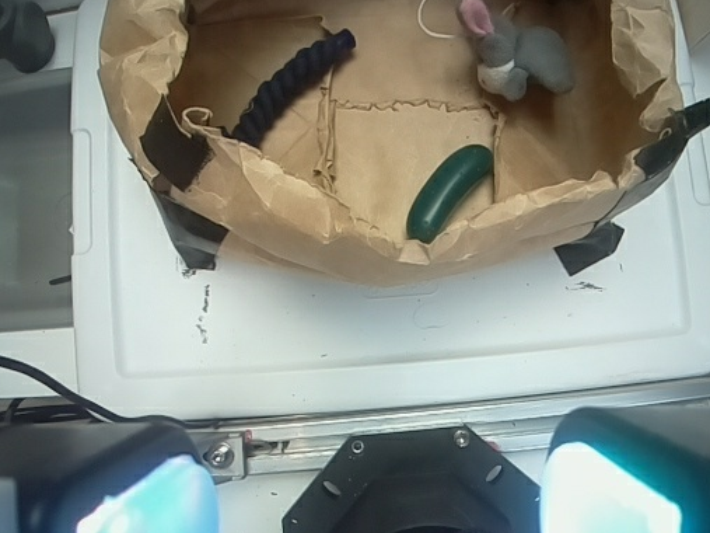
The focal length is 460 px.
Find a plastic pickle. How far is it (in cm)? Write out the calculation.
Position in the image: (448, 192)
Edge pixels: (406, 236), (485, 147)
Apparent span = √((485 − 406)² + (236 − 147)²) = 119 px
Actual span ≈ 7.1 cm
Depth = focal length × actual span / apparent span = 460 × 7.1 / 119 = 27.4 cm
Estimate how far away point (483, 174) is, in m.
0.27
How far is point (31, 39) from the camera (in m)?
0.29
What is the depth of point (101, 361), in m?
0.28
